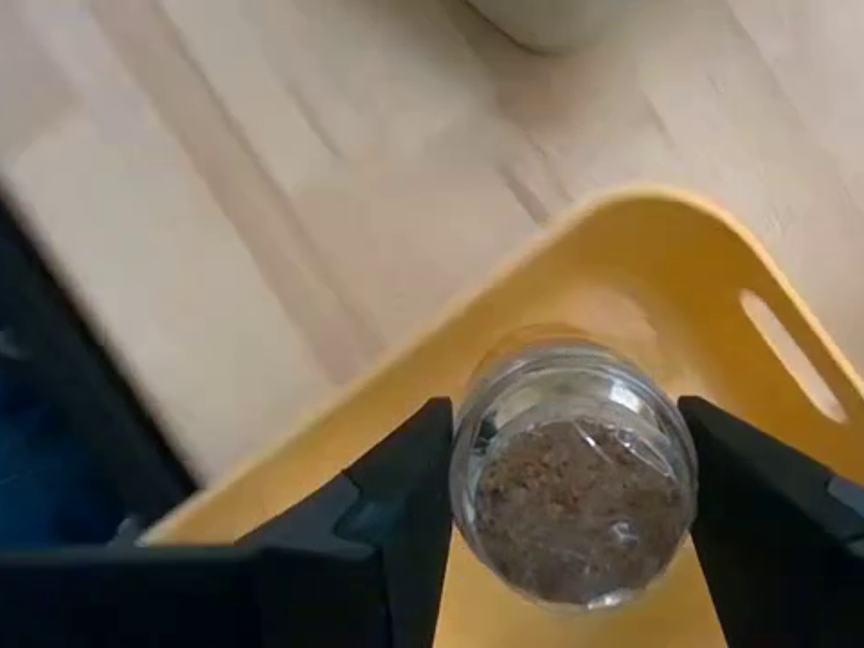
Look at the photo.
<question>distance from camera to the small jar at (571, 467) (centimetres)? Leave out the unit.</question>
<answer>8.2</answer>
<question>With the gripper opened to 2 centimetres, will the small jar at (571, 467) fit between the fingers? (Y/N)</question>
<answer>N</answer>
